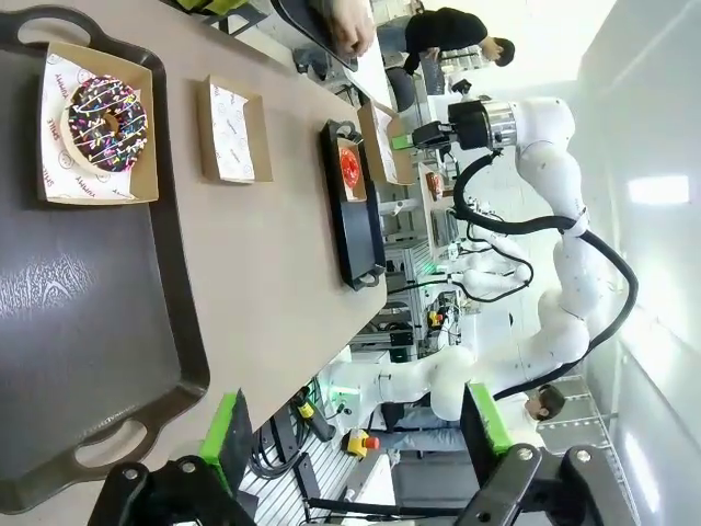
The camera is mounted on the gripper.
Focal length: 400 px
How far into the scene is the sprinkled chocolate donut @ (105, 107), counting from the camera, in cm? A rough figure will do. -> 28cm
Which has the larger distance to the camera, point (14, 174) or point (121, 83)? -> point (121, 83)
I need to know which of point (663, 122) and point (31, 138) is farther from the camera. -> point (663, 122)
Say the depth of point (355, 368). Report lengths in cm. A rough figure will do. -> 110cm
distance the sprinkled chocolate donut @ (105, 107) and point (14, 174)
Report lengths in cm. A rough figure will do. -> 10cm
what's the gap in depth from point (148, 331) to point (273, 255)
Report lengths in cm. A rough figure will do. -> 25cm
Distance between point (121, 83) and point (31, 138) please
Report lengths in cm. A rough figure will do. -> 10cm
